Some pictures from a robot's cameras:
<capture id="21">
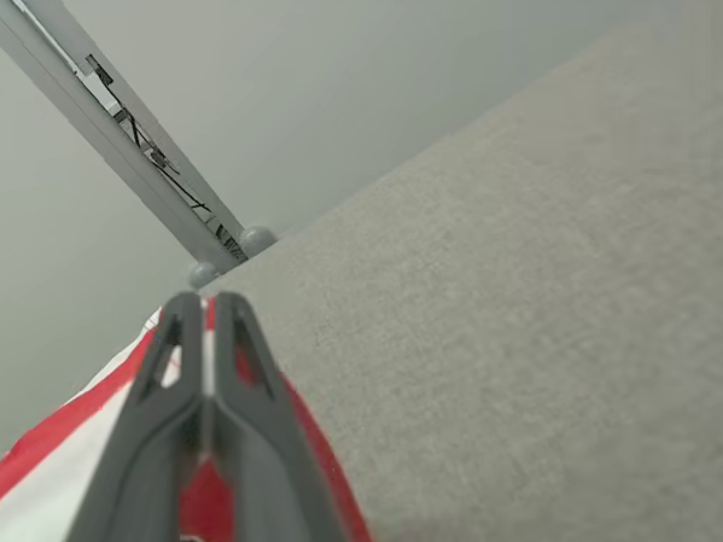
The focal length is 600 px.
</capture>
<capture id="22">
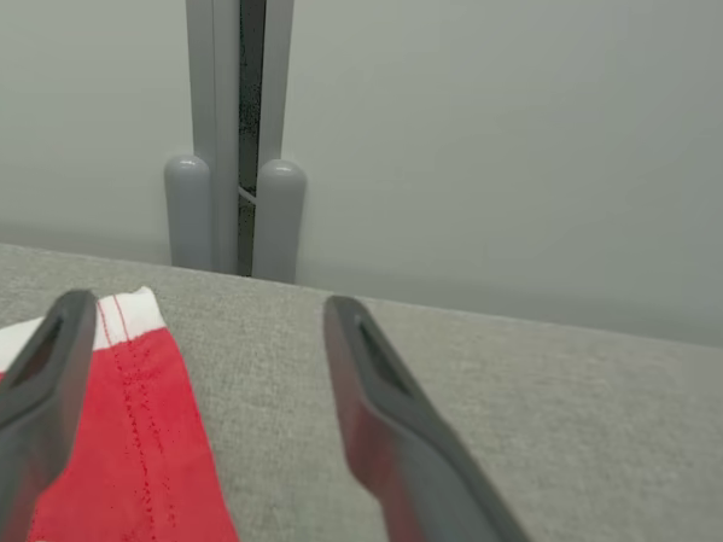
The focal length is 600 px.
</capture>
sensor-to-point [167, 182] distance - 448 mm
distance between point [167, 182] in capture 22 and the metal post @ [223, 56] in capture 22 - 109 mm
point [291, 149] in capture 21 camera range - 647 mm
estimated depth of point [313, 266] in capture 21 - 334 mm
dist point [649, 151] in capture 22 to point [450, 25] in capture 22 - 162 mm
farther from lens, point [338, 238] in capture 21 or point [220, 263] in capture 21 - Point [220, 263] in capture 21
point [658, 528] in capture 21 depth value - 164 mm
